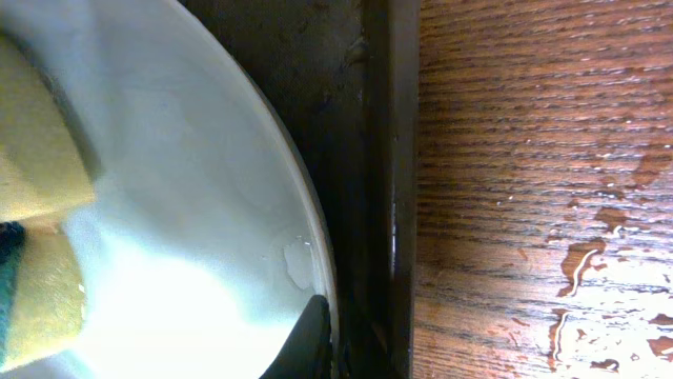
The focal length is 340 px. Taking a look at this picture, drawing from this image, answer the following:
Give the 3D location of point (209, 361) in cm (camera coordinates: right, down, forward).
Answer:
(-4.7, 6.6, 12.9)

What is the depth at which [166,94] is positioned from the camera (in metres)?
0.11

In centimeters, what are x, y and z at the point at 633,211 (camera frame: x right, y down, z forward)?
(6.5, 0.5, 7.3)

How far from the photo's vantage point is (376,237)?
0.10 metres

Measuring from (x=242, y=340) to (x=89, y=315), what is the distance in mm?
78

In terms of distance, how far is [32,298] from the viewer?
132mm

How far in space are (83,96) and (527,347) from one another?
15.9 cm

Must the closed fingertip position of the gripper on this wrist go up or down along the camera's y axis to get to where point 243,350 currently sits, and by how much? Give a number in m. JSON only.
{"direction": "down", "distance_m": 0.023}

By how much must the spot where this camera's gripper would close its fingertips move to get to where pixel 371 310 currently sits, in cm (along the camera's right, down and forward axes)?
(1.1, 0.1, 0.4)

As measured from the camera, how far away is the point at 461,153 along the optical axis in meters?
0.08

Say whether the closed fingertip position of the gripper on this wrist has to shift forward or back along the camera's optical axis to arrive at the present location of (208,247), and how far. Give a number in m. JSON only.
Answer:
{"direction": "forward", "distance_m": 0.021}

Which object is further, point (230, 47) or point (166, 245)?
point (166, 245)

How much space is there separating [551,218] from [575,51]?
3.7 centimetres

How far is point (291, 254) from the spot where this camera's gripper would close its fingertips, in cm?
2.1

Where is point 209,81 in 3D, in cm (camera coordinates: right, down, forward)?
(-3.6, -3.1, 9.9)

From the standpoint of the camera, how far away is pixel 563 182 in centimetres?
7.7

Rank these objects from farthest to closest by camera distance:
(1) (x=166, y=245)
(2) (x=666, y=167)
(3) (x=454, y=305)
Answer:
(1) (x=166, y=245), (3) (x=454, y=305), (2) (x=666, y=167)

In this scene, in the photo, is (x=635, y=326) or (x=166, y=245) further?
(x=166, y=245)

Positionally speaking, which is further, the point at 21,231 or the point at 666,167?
the point at 21,231

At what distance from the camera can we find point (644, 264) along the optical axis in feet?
0.24

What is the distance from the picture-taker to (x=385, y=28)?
81 mm

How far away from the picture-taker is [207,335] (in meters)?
0.13

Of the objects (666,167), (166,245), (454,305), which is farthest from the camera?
(166,245)

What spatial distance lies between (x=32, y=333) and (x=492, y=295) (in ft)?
0.55

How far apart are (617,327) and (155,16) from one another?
14.7cm

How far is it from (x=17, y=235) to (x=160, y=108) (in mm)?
82

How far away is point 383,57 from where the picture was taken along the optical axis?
83 mm
